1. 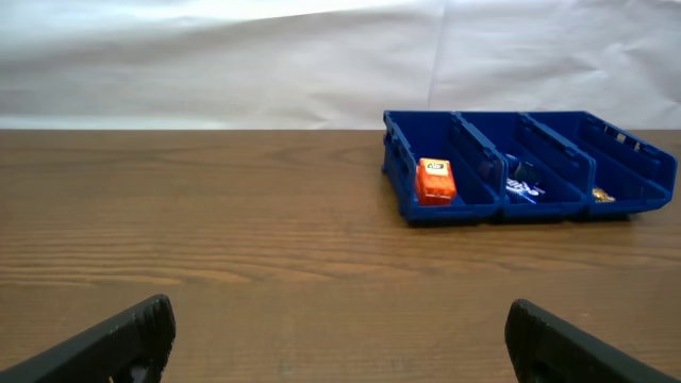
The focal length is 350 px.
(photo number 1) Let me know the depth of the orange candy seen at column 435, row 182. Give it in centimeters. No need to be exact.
The orange candy seen at column 435, row 182 sits 38 centimetres from the camera.
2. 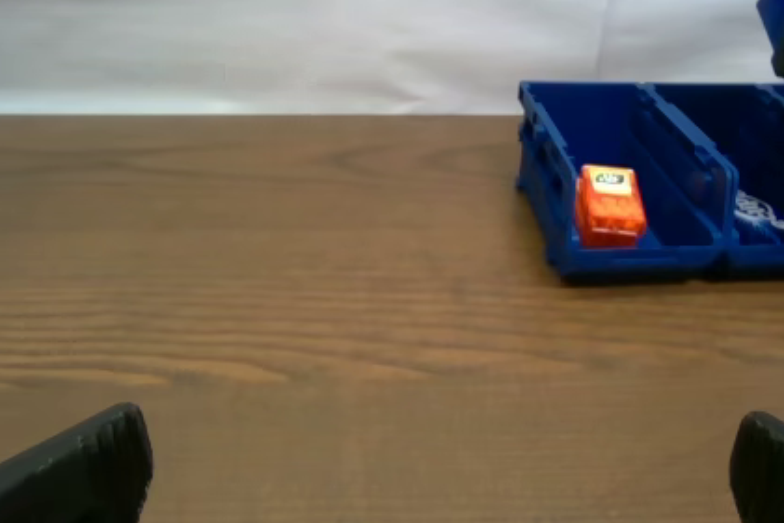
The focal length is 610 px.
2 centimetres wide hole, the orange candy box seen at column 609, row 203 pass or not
No.
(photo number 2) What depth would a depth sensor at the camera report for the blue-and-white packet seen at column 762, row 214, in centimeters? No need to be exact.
The blue-and-white packet seen at column 762, row 214 lies at roughly 42 centimetres from the camera.
